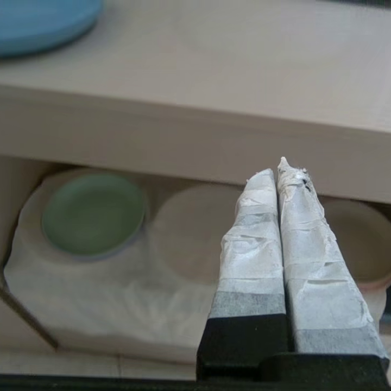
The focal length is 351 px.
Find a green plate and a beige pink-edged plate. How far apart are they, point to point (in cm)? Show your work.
Green plate: at (91, 215), depth ≈ 72.2 cm
Beige pink-edged plate: at (371, 244), depth ≈ 73.0 cm
Gap across the image ≈ 58.4 cm
Depth gap = 73.0 - 72.2 = 0.8 cm
Distance = √(gap across the image² + depth gap²) = √(58.4² + 0.8²) = 58.4 cm
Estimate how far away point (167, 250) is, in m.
0.690
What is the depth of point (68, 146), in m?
0.356
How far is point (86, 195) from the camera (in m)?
0.743
